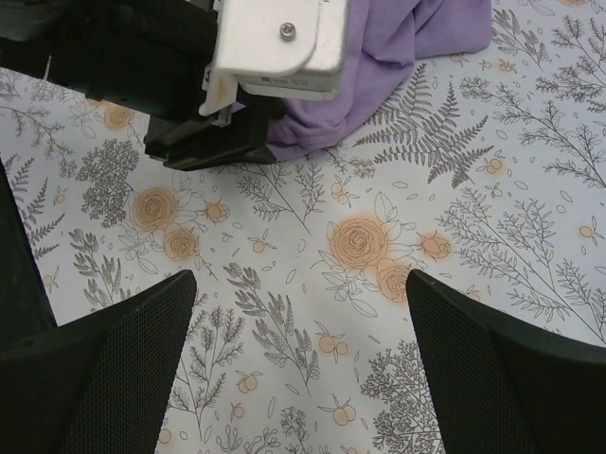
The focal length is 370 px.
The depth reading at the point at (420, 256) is 273 millimetres.
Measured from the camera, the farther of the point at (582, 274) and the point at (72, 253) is the point at (72, 253).
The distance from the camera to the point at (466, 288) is 262 millimetres.
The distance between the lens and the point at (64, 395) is 69 millimetres.
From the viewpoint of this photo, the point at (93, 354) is 78 millimetres away.
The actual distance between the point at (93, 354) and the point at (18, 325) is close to 287 millimetres.
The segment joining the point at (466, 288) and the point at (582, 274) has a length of 80 millimetres.
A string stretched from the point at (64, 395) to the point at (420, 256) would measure 242 millimetres.
